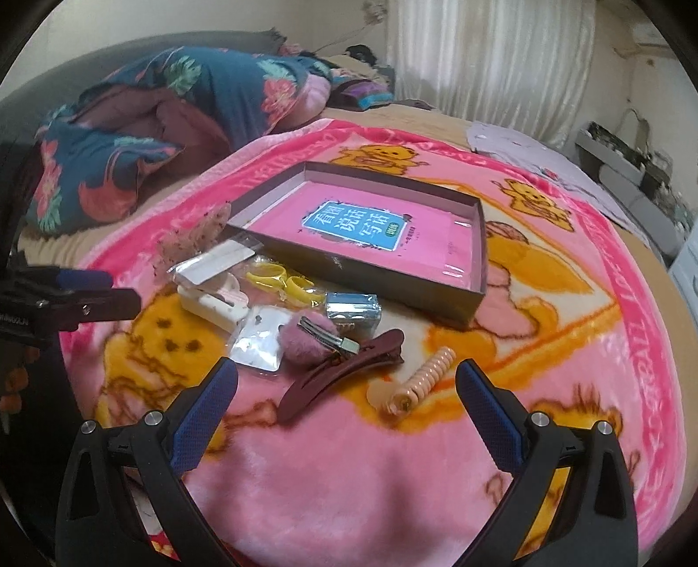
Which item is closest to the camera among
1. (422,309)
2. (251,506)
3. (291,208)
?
(251,506)

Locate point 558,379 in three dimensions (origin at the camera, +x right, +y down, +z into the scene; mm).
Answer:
(200, 91, 188)

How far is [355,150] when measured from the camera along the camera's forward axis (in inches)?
23.28

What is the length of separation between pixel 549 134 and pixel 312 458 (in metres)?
3.111

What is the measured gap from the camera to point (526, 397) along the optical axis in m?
0.178

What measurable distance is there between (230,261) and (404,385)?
0.579 feet

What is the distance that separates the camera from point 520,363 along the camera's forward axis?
0.205 metres

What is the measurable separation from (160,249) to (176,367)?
0.362 ft

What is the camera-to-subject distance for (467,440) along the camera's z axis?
155 mm

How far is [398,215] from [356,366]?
254 millimetres

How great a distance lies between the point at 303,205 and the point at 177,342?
0.862ft

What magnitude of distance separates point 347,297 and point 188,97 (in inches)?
21.62

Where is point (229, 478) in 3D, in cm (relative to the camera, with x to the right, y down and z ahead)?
(-8.1, 13.3, 13.5)

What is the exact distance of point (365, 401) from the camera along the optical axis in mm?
176

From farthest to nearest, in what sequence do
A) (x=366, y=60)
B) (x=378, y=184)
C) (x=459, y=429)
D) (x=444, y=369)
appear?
(x=366, y=60) > (x=378, y=184) > (x=444, y=369) > (x=459, y=429)

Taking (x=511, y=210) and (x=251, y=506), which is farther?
(x=511, y=210)

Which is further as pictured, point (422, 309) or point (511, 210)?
point (511, 210)

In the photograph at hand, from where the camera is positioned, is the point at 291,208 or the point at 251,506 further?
the point at 291,208

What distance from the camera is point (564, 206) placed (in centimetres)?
50.4

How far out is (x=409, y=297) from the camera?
241 millimetres

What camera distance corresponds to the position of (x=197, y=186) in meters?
0.437

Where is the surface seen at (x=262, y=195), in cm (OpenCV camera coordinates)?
(-12.5, -12.8, 36.2)

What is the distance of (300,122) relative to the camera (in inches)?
31.14
